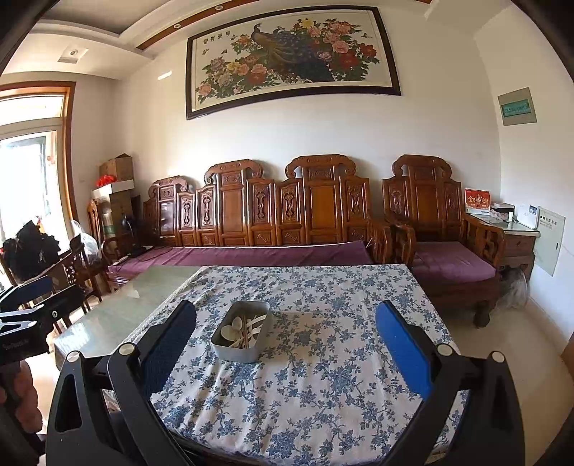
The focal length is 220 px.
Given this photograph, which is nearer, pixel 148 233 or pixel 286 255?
pixel 286 255

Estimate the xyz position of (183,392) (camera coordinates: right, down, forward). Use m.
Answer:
(-0.238, 0.350, 0.386)

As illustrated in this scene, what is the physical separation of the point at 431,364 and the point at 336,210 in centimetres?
156.2

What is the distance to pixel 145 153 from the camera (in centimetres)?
183.5

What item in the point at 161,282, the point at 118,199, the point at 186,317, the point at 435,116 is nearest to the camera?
the point at 186,317

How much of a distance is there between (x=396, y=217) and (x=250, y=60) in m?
1.749

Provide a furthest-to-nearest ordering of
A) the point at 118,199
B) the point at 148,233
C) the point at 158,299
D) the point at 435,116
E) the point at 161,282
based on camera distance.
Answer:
the point at 148,233
the point at 118,199
the point at 435,116
the point at 161,282
the point at 158,299

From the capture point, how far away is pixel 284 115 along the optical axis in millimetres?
1518

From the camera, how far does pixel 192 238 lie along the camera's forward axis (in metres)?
1.835

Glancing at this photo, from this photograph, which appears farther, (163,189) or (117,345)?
(163,189)

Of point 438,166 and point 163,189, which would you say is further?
point 163,189

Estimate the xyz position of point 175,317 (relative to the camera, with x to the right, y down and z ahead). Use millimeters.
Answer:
(-52, 36, 91)

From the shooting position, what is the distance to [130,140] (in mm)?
1821

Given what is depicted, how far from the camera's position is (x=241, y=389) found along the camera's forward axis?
1.346 ft

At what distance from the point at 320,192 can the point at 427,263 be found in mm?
895

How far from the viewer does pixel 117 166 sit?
5.607ft

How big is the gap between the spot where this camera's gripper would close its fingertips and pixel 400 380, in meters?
0.448

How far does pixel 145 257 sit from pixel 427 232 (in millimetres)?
2275

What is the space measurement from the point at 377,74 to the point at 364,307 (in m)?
1.687

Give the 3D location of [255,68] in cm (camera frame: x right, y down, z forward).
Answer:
(-24.9, -143.9, 140.1)

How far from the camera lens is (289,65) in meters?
1.351

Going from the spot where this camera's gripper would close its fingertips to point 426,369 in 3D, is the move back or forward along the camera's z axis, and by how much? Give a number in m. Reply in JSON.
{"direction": "back", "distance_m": 0.069}

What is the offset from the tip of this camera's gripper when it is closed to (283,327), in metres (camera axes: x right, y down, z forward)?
(-0.008, 0.215, 0.491)

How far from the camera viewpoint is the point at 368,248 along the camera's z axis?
1.424 meters

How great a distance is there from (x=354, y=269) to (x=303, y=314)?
1.218ft

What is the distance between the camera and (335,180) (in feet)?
5.065

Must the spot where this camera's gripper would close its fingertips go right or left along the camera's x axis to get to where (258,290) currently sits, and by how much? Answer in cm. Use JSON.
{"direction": "left", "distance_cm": 10.5}
